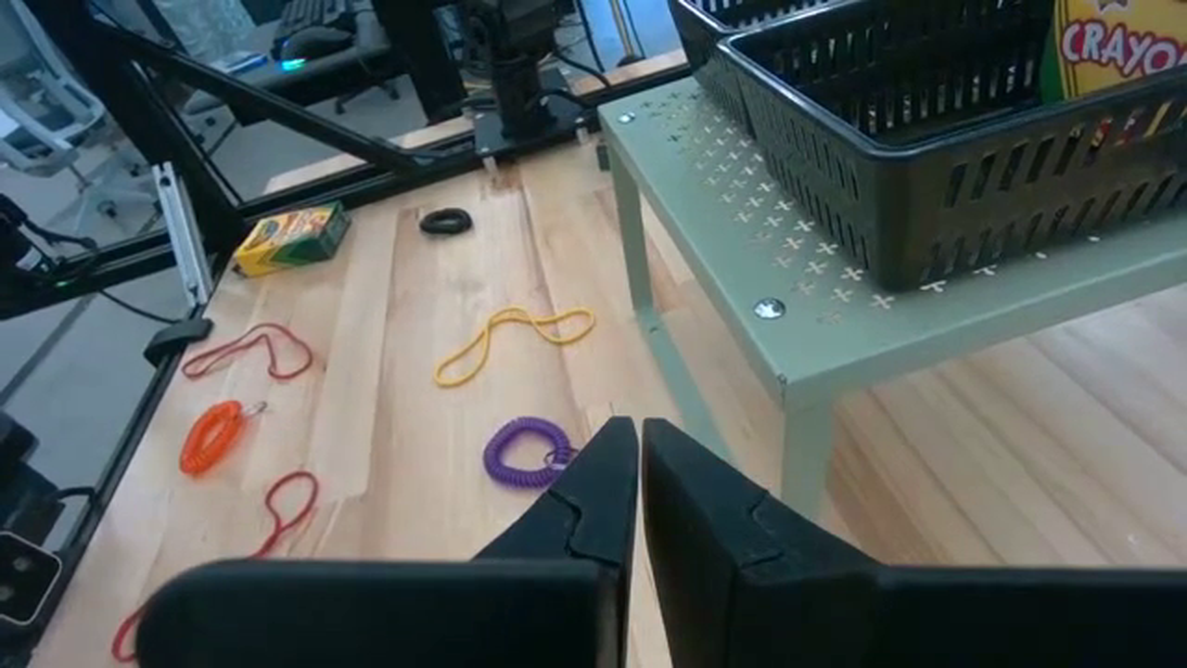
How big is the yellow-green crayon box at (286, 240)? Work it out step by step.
True span ≈ 11.4 cm
Edge pixels: (236, 252), (348, 226)
Span in the image = √((348 − 236)² + (252 − 226)²) = 115 px
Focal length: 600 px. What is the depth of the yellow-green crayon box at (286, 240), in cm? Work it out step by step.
Depth = focal length × true span / span in the image = 600 × 11.4 / 115 = 59.5 cm
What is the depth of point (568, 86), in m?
0.722
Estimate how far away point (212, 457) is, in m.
0.421
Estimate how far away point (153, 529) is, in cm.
38.5
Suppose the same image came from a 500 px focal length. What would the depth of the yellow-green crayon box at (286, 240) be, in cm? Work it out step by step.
Depth = focal length × true span / span in the image = 500 × 11.4 / 115 = 49.6 cm
